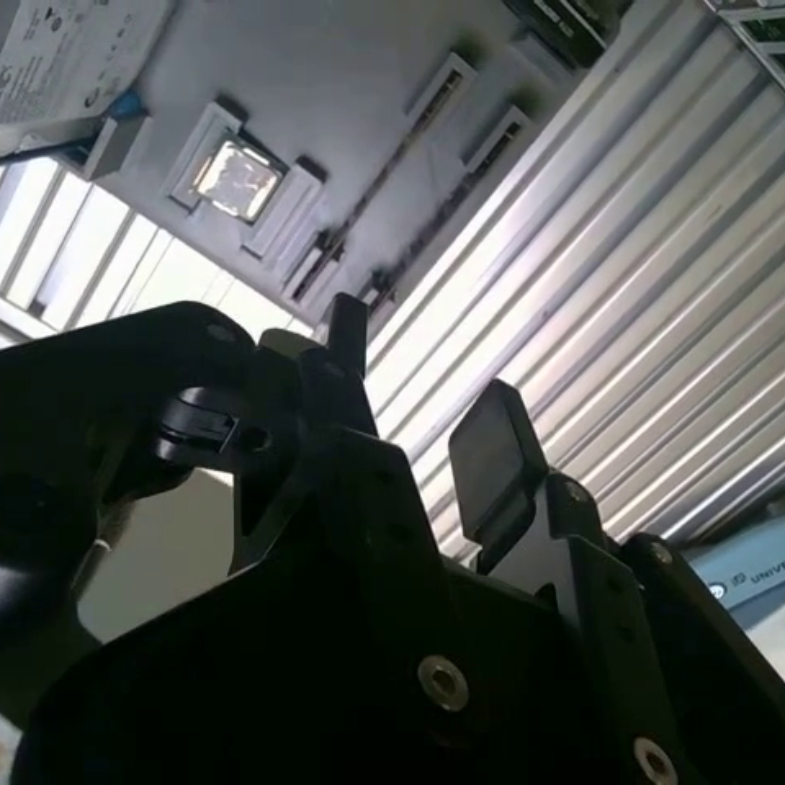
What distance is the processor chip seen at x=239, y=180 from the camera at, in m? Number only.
0.322

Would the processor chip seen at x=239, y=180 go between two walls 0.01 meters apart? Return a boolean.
false

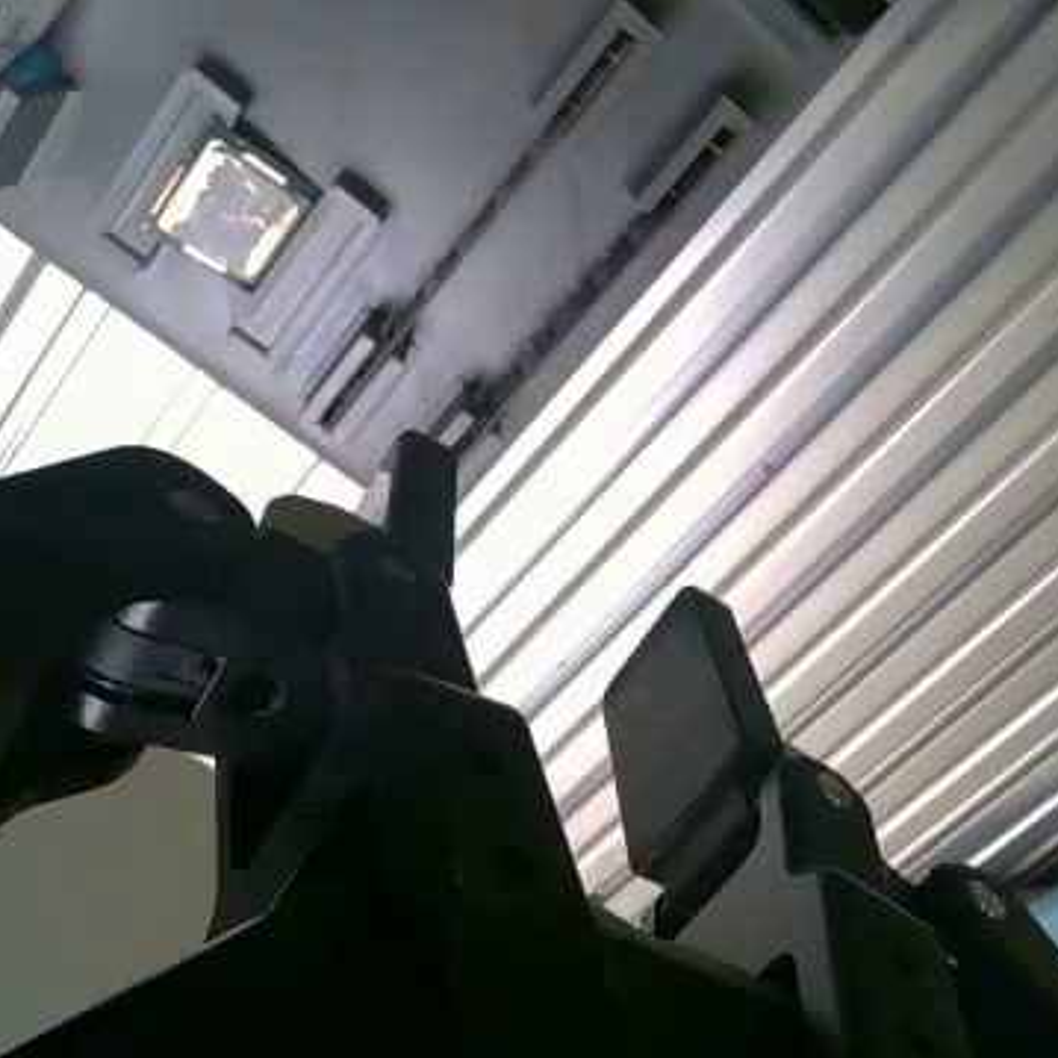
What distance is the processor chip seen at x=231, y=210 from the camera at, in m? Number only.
0.325

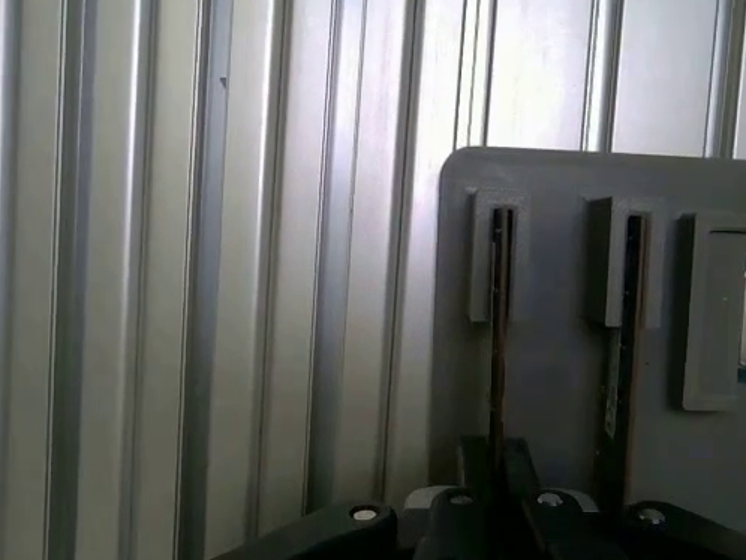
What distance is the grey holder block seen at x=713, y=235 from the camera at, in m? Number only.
0.171

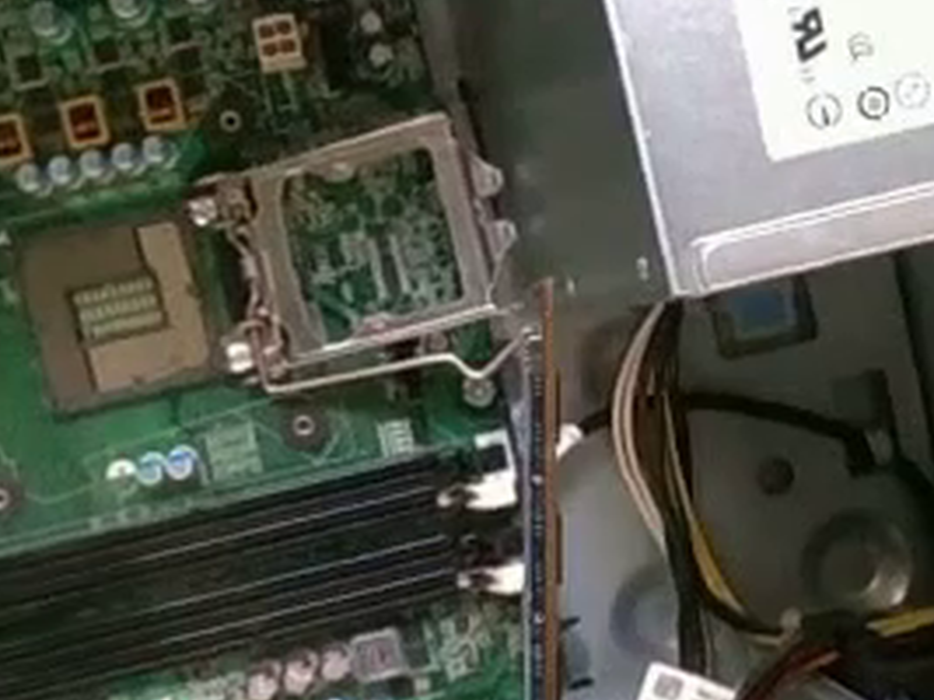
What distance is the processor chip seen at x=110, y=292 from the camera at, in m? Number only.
0.329

